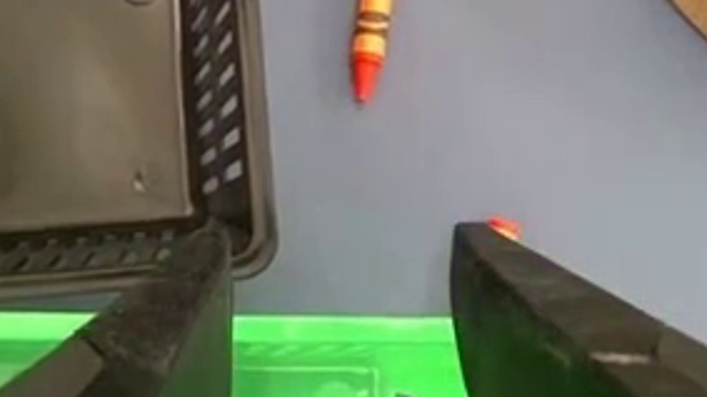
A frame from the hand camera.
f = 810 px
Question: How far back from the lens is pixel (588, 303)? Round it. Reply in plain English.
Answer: It's 8 cm away.

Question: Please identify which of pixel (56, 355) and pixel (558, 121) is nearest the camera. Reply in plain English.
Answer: It looks like pixel (56, 355) is nearer.

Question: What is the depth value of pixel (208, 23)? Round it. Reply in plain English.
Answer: That's 19 cm.

